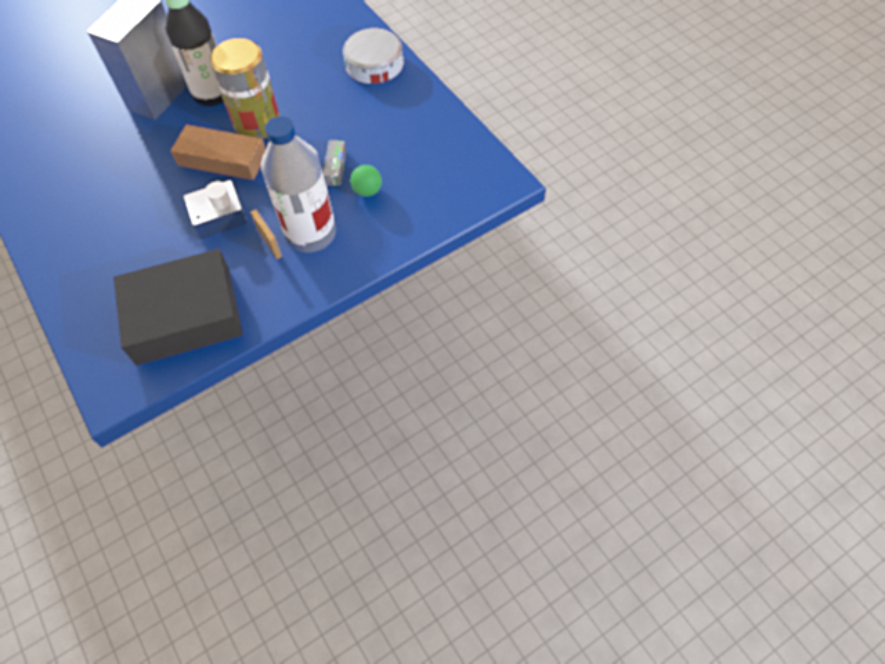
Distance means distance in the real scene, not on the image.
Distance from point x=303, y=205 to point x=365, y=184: 0.116 m
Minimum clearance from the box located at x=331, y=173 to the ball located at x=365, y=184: 0.018 m
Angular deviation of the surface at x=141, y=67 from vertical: 0 deg
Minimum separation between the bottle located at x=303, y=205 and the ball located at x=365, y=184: 0.044 m
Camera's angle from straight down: 30 deg
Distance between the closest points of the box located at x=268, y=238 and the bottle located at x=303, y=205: 0.015 m
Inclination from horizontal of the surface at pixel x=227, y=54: 0 deg
